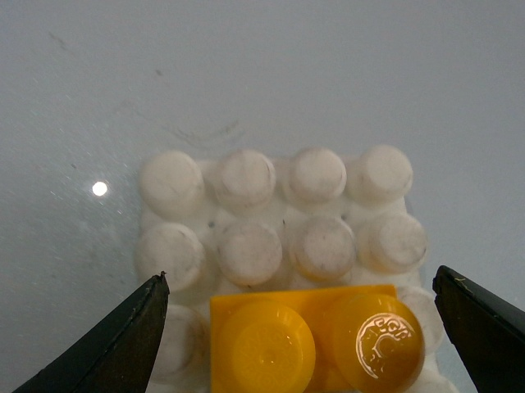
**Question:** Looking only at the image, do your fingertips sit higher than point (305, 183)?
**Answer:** No.

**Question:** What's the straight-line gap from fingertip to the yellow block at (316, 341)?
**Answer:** It's 0.023 meters.

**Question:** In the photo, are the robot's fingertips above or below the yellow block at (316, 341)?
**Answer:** In the photo, the robot's fingertips are above the yellow block at (316, 341).

